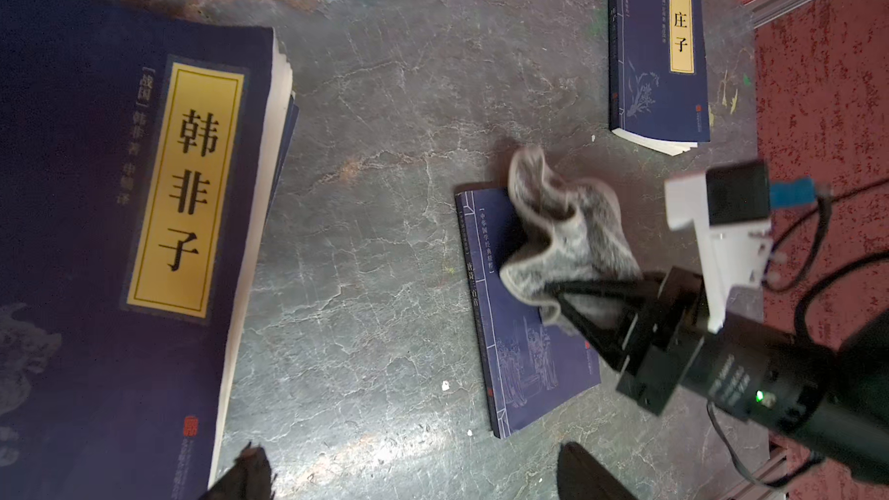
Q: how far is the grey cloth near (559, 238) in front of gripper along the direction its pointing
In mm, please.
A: 168 mm
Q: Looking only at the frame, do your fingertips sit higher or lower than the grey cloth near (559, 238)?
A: lower
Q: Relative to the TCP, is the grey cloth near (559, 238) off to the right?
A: yes
